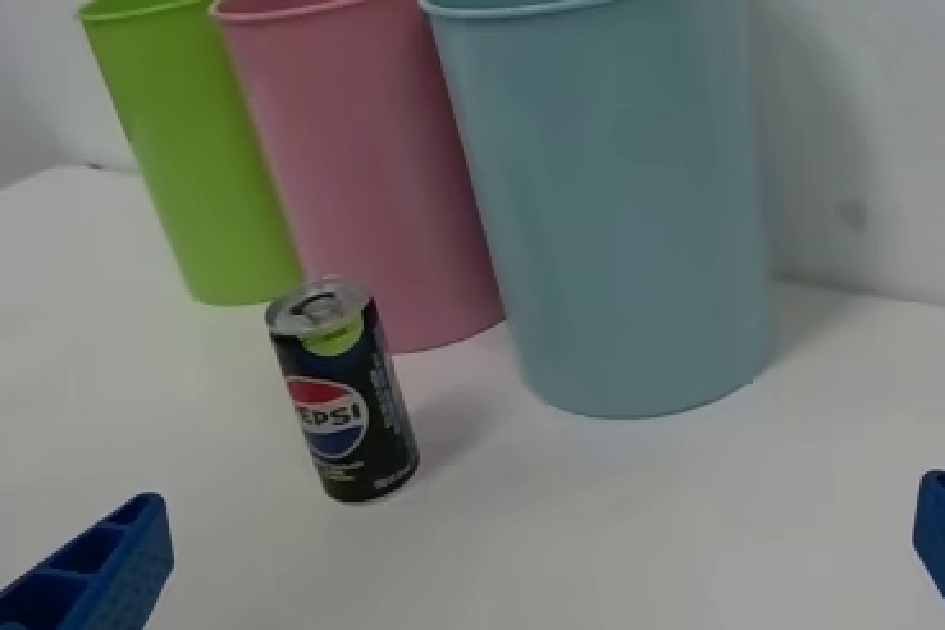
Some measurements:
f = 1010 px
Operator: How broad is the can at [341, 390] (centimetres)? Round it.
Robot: 5 centimetres.
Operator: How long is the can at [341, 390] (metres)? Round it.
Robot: 0.11 metres.
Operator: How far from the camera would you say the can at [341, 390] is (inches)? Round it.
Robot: 19 inches.
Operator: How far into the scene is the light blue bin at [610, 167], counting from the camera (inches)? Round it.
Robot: 18 inches.
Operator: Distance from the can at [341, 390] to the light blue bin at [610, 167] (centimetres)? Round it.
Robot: 16 centimetres.
